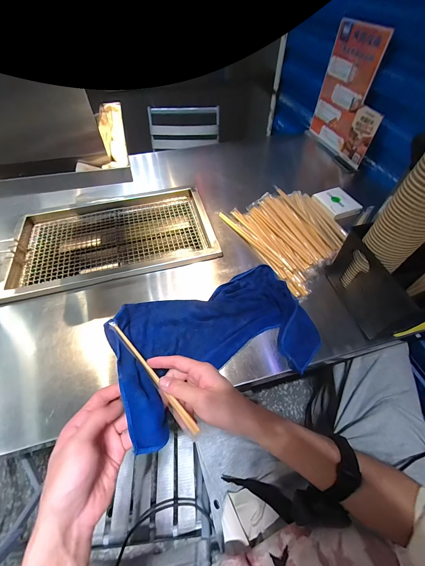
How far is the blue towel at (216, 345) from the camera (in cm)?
39.4
